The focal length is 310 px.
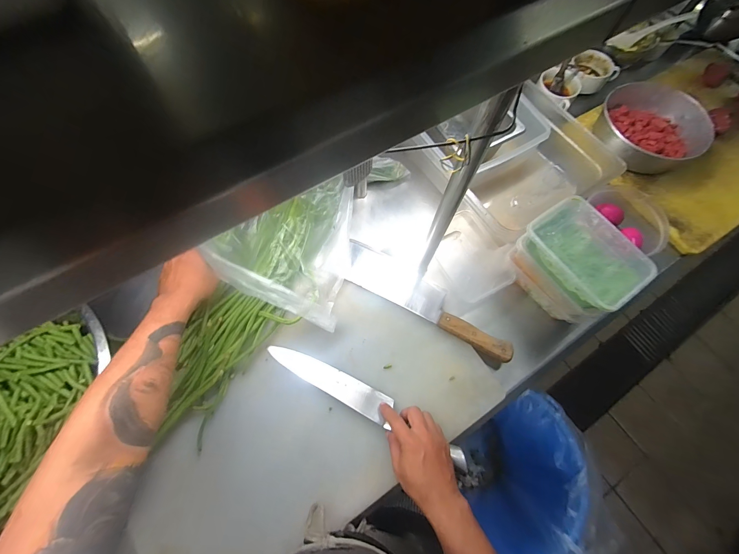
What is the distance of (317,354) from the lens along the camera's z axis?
56.6 cm

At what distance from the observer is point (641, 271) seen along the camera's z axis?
49.8cm

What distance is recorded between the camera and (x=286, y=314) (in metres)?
0.583

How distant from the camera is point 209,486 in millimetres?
495

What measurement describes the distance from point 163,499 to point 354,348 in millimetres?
362

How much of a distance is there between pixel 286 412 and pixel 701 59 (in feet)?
4.405

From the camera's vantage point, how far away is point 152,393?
1.193 ft

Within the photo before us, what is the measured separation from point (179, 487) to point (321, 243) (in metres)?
0.455

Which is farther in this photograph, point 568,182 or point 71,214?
point 568,182

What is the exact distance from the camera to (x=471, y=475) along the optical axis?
1.236 metres

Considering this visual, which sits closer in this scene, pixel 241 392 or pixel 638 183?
pixel 241 392

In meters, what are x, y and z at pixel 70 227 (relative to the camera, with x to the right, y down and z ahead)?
(-0.181, -0.030, 0.190)

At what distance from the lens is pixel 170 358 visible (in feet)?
1.335

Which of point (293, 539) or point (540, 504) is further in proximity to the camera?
point (540, 504)

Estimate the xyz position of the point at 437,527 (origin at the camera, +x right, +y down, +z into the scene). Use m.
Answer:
(0.086, 0.318, 0.398)

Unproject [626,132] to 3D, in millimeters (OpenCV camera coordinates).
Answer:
(594, -335, 727)

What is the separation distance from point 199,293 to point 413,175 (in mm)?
480

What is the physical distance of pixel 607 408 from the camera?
145.0 cm

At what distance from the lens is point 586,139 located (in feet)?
2.237

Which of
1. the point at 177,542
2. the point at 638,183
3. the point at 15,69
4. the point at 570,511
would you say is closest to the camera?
the point at 15,69

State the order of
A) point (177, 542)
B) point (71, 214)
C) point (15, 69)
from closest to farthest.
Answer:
1. point (15, 69)
2. point (71, 214)
3. point (177, 542)

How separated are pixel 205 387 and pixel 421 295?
403 mm

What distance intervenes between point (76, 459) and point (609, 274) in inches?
28.20
